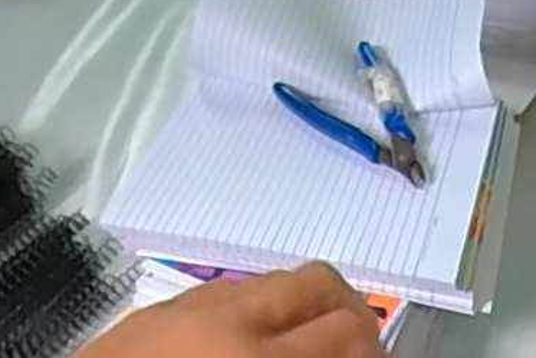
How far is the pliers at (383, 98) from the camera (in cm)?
48.8
